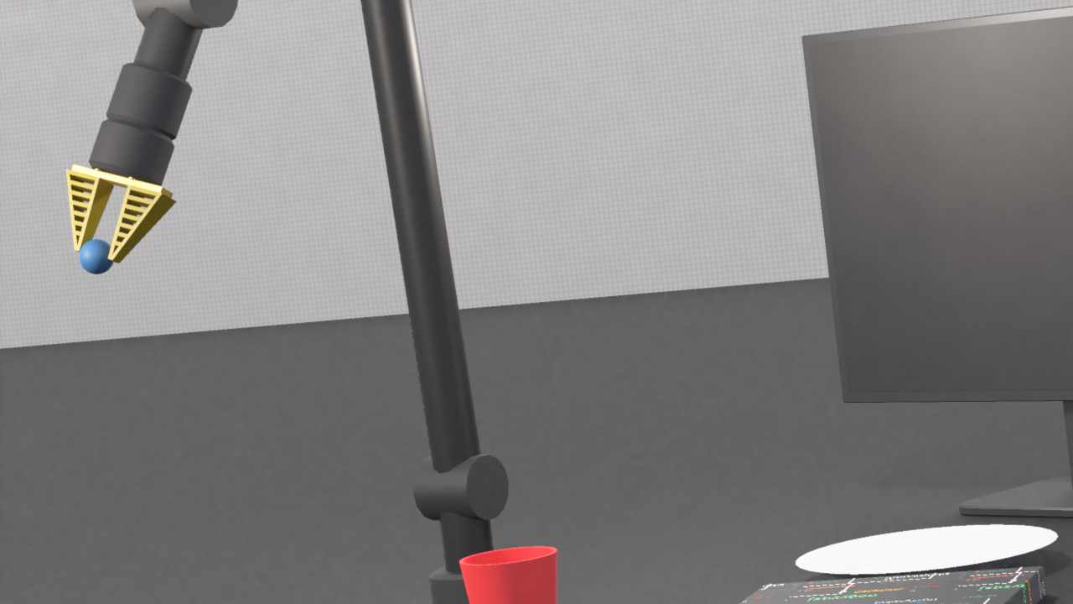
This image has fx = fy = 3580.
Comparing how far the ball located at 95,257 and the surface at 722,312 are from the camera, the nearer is the ball located at 95,257.
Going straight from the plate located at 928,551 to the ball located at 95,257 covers 0.82 m.
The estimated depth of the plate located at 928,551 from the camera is 3.24 m.
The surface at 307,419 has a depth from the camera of 5.16 m.
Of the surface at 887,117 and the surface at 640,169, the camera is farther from the surface at 640,169.
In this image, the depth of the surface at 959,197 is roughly 3.53 m.
